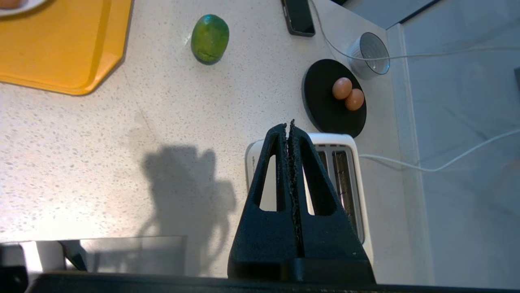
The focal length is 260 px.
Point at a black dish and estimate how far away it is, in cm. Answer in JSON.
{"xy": [334, 120], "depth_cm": 57.2}
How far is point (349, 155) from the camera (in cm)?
34.2
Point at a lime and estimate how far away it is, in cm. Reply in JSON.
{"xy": [210, 35], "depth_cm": 42.6}
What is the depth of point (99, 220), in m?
0.349
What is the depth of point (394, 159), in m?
0.640
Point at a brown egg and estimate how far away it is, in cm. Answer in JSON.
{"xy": [342, 88], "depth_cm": 58.0}
